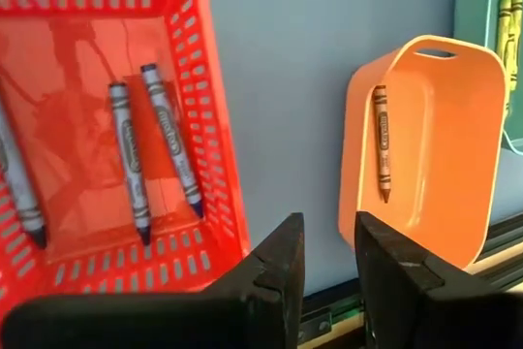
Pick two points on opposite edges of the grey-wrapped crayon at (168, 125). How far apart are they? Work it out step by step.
True size ≈ 9.0 cm
Endpoints: (147, 65), (201, 217)
Size in the image = √((201 - 147)² + (217 - 65)²) = 161 px
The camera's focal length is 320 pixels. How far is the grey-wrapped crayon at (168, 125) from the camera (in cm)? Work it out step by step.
Distance from the camera = focal length × true size / size in the image = 320 × 9.0 / 161 = 17.9 cm
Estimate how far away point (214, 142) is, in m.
0.153
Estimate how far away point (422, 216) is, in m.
0.271
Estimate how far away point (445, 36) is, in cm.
25.7
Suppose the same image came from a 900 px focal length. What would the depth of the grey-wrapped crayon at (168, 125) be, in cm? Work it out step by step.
Distance from the camera = focal length × true size / size in the image = 900 × 9.0 / 161 = 50.3 cm
